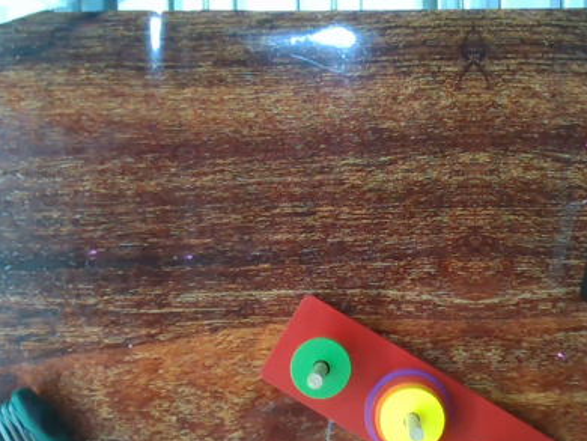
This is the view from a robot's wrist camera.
- Is the tiny yellow disc at (408, 401) less or more of a hazard to an arm working on the left side of the view than to one on the right?
= less
- If the image were flipped top to bottom before planning, on which side, right or left, would the tiny yellow disc at (408, 401) appear?
= right
